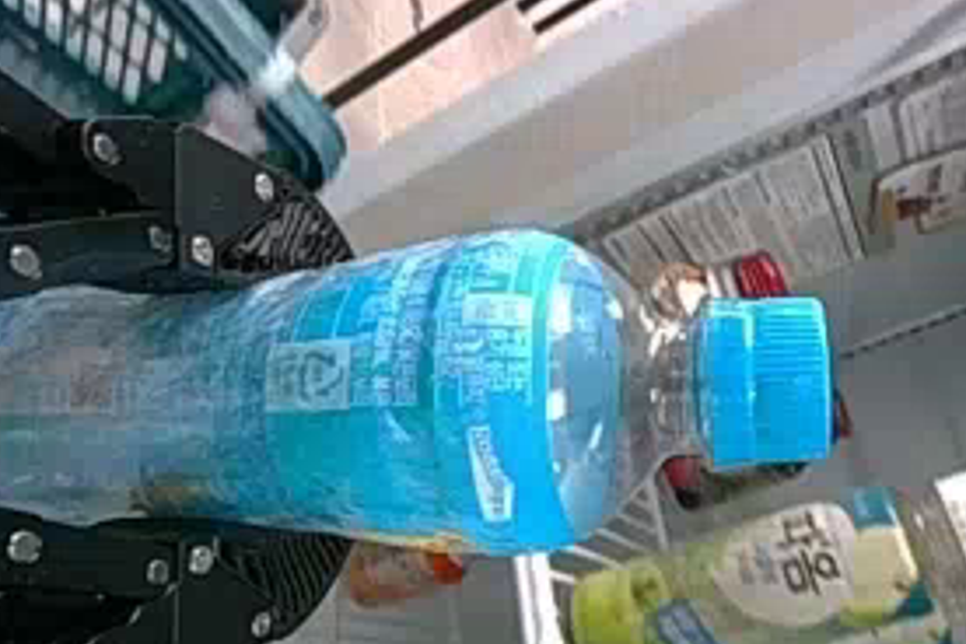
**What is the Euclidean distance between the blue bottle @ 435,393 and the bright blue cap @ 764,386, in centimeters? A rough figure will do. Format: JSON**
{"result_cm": 6}

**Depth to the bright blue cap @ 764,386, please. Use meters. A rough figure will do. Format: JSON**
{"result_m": 0.14}

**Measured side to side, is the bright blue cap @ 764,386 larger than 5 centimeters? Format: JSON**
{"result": false}

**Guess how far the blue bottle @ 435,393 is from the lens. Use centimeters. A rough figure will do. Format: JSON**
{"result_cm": 12}

